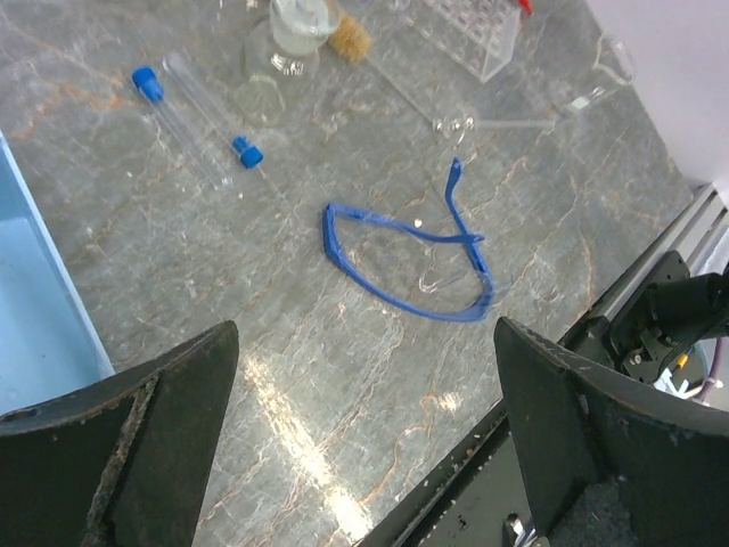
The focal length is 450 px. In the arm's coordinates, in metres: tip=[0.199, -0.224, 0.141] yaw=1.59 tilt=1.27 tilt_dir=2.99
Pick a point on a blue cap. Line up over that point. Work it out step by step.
Blue cap: at (145, 80)
Going straight down, the gripper lands at: (260, 376)
Error right in the image ≈ -0.086 m
Error up in the image ≈ 0.164 m
Image right, in the arm's axes = (cos(yaw), sin(yaw)) = (cos(1.59), sin(1.59)) = (-0.019, 1.000)
Image up, in the arm's axes = (-sin(yaw), cos(yaw)) = (-1.000, -0.019)
Move = error right × image right + error up × image up = -0.086 × (-0.019, 1.000) + 0.164 × (-1.000, -0.019) = (-0.162, -0.089) m
Target = tip + move = (0.199, -0.224) + (-0.162, -0.089) = (0.037, -0.313) m
Distance to move = √((-0.162)² + (-0.089)²) = 0.185 m
Lined up before moving (within 0.02 m)? 0.185 ≥ 0.02, so no
